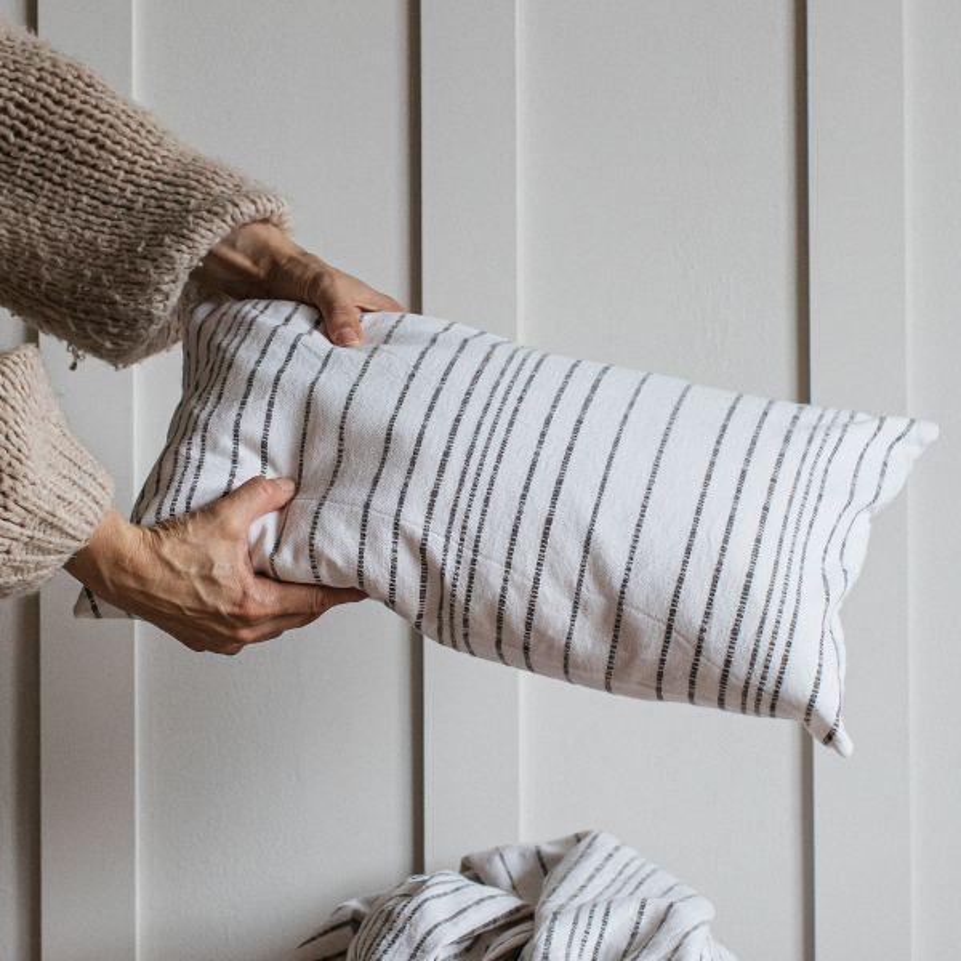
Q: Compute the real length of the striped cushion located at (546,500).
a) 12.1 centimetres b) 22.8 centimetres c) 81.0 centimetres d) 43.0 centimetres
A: d)
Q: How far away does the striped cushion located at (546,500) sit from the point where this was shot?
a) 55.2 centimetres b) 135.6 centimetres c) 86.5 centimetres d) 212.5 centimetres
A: c)
